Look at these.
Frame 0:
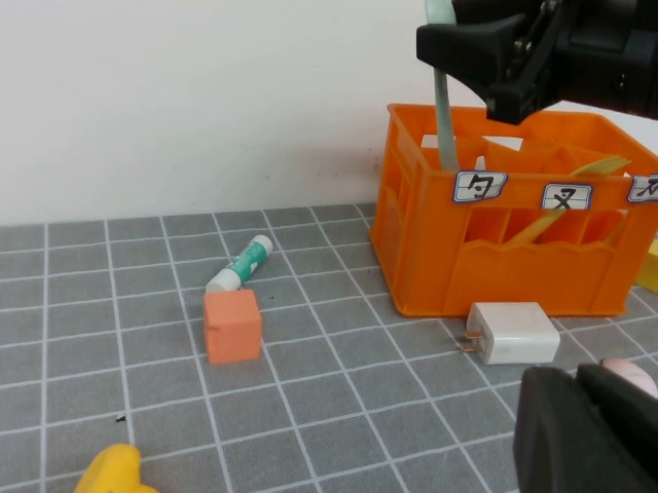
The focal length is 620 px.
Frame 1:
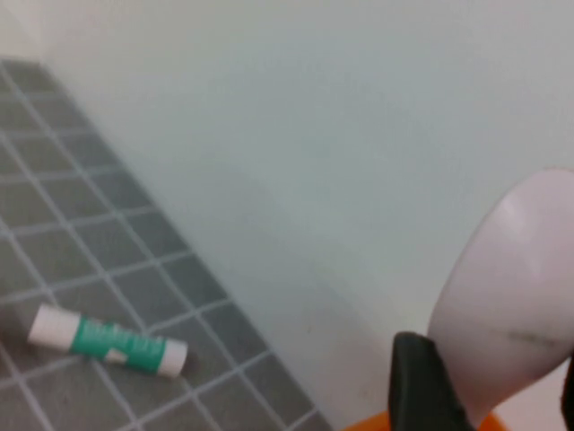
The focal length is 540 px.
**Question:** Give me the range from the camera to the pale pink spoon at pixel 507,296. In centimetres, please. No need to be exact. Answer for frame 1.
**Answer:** 11

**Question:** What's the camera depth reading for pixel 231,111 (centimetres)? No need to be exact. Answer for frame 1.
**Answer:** 39

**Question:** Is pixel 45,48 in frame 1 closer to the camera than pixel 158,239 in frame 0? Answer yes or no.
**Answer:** yes

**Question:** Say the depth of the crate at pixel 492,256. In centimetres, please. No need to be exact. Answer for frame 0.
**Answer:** 48

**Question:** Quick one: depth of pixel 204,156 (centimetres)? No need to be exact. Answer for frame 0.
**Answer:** 61

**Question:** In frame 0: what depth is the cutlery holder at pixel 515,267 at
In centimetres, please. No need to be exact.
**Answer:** 49

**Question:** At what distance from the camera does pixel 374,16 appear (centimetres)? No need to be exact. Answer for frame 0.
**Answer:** 58

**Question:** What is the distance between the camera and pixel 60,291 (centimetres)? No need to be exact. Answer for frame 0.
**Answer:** 51

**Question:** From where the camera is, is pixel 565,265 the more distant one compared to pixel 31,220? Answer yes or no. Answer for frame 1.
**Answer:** no

